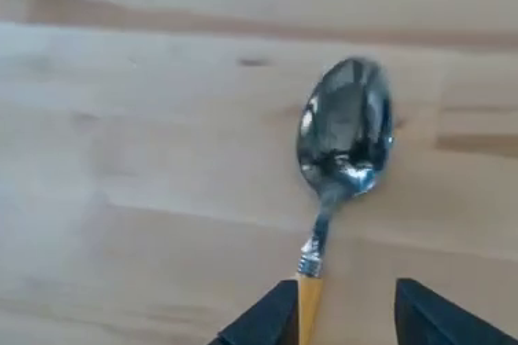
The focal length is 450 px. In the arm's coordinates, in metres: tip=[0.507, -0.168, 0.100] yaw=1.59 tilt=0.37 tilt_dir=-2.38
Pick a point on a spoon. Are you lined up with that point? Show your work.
Spoon: at (345, 128)
Going straight down, the gripper lands at: (389, 241)
Error right in the image ~ -0.019 m
Error up in the image ~ 0.051 m
Image right, in the arm's axes = (cos(yaw), sin(yaw)) = (cos(1.59), sin(1.59)) = (-0.019, 1.000)
Image up, in the arm's axes = (-sin(yaw), cos(yaw)) = (-1.000, -0.019)
Move = error right * image right + error up * image up = -0.019 * (-0.019, 1.000) + 0.051 * (-1.000, -0.019) = (-0.051, -0.020) m
New position = tip + move = (0.507, -0.168) + (-0.051, -0.020) = (0.456, -0.188) m
Distance to move = sqrt((-0.051)**2 + (-0.020)**2) = 0.055 m
Lined up (within 0.02 m)? 0.055 >= 0.02, so no
